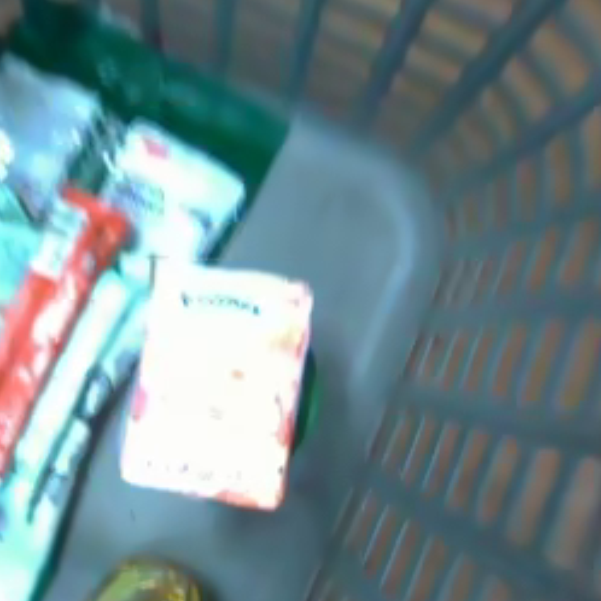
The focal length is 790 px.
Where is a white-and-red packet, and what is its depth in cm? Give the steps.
Position in the image: (213, 384)
Edge pixels: (197, 495), (235, 271)
Size in pixels = √((235 - 197)² + (495 - 271)²) = 227 px
Actual size ≈ 7.0 cm
Distance = focal length · actual size / size in pixels = 790 · 7.0 / 227 = 24.4 cm
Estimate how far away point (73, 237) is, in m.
0.34
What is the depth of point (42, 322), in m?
0.33
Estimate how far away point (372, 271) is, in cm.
36.5
